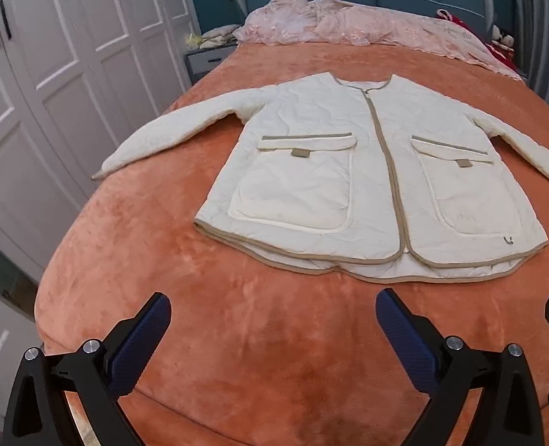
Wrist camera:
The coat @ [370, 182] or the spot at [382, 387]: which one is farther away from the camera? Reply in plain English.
Between the coat @ [370, 182] and the spot at [382, 387], the greater distance from the camera belongs to the coat @ [370, 182].
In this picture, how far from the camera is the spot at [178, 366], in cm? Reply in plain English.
Along the camera's viewing axis, the spot at [178, 366] is 22.0 cm out.
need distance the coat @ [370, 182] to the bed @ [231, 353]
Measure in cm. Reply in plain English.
The real-world distance between the coat @ [370, 182] and the bed @ [231, 353] is approximately 28.2 cm.
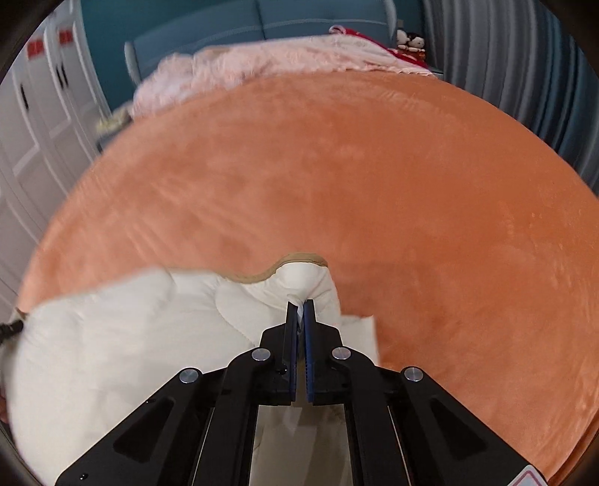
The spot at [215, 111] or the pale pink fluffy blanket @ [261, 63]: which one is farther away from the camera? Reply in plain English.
Between the spot at [215, 111] and the pale pink fluffy blanket @ [261, 63], the greater distance from the camera belongs to the pale pink fluffy blanket @ [261, 63].
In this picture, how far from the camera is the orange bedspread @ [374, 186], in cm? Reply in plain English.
Along the camera's viewing axis, the orange bedspread @ [374, 186] is 26.5 cm out.
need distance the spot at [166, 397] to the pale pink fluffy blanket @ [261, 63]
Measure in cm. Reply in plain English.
The real-world distance between the spot at [166, 397] and the pale pink fluffy blanket @ [261, 63] is approximately 124.2 cm.
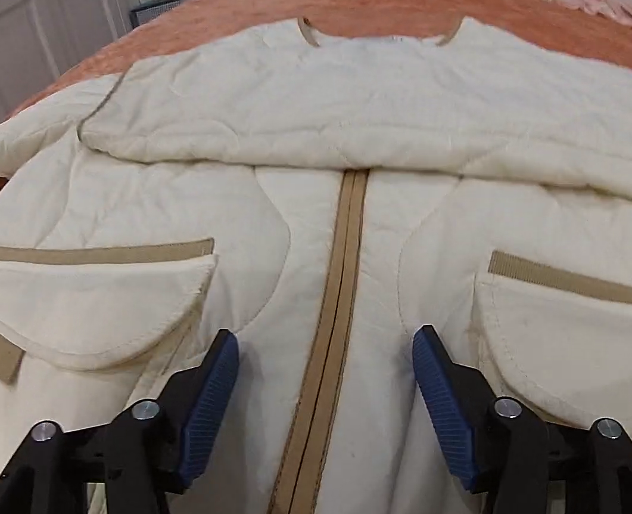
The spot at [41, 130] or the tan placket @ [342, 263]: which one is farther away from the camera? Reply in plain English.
Between the spot at [41, 130] and the tan placket @ [342, 263], the greater distance from the camera belongs to the spot at [41, 130].
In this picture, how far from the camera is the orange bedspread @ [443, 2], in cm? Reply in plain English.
Along the camera's viewing axis, the orange bedspread @ [443, 2] is 52.0 cm out.
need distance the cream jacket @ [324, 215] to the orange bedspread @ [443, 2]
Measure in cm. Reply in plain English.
The real-world distance between the cream jacket @ [324, 215] and the orange bedspread @ [443, 2] is approximately 61.0 cm.
